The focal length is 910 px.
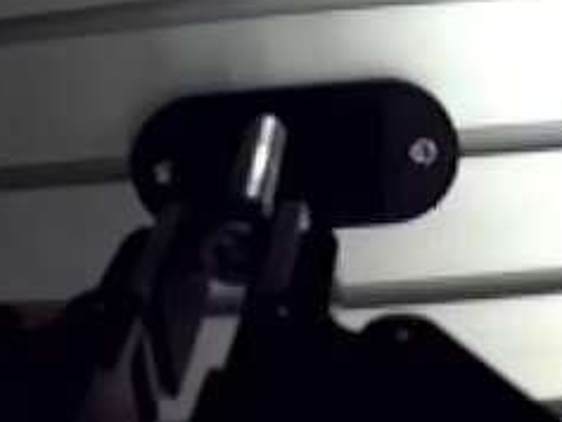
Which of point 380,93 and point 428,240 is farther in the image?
point 428,240

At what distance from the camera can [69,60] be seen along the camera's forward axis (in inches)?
11.52

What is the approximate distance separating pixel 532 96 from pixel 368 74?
0.171 ft

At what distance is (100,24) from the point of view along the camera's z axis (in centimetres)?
29.2

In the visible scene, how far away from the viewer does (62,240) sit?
1.022 feet

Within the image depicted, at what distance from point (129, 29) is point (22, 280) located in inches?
3.88

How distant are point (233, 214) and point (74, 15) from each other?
145 millimetres

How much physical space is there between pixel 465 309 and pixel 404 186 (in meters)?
0.05

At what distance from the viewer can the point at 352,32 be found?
278 mm

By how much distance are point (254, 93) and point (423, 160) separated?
57 millimetres

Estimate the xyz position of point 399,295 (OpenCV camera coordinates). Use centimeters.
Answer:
(4.0, 2.9, 30.6)

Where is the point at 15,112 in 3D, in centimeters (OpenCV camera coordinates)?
(-9.1, -3.2, 30.0)

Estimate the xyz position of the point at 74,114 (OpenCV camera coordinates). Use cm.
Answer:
(-6.9, -3.1, 29.8)

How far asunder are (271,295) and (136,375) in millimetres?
25

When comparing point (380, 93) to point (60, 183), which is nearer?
point (380, 93)

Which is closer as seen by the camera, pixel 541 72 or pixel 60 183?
pixel 541 72

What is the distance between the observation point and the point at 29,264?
31.6cm

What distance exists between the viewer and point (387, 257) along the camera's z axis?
0.30 metres

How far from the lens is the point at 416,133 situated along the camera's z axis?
0.27m

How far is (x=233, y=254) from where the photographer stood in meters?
0.18

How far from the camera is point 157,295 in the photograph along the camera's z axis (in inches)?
5.78
